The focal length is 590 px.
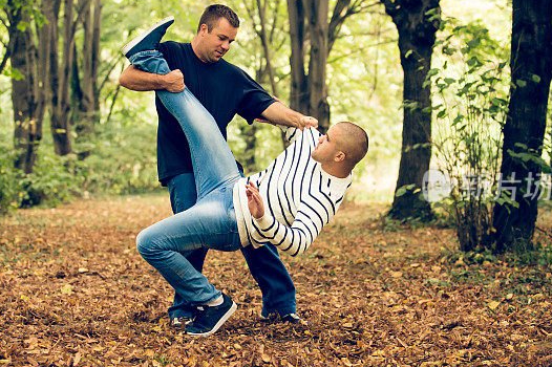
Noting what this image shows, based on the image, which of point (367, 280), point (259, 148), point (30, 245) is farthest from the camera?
point (259, 148)

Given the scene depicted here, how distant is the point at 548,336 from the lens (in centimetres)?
395

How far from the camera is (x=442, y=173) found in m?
6.46

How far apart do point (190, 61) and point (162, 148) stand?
0.60 m

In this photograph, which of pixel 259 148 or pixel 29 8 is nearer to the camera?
pixel 29 8

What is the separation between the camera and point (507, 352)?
367cm

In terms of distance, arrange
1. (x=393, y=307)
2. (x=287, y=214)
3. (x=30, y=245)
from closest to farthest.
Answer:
(x=287, y=214) → (x=393, y=307) → (x=30, y=245)

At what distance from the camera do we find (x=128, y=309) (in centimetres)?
453

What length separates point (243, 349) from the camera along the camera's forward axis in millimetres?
3610

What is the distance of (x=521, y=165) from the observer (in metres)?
6.13

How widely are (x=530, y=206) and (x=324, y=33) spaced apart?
6.14m

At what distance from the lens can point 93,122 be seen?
17.8 metres

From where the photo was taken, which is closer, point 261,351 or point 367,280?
point 261,351

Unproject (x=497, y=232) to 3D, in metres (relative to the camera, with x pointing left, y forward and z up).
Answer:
(-2.25, 6.20, -0.50)

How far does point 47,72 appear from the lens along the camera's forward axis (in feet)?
39.4

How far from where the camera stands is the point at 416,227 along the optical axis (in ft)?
28.6

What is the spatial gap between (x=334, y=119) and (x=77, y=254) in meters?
15.5

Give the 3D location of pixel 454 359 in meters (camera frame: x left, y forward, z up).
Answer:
(-1.05, 3.58, -1.04)

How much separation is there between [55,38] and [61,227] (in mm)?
6148

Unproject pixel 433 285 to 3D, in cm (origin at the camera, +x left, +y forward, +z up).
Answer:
(-140, 540, -91)

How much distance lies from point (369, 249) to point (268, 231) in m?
4.24

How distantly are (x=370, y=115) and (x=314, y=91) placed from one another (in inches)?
387
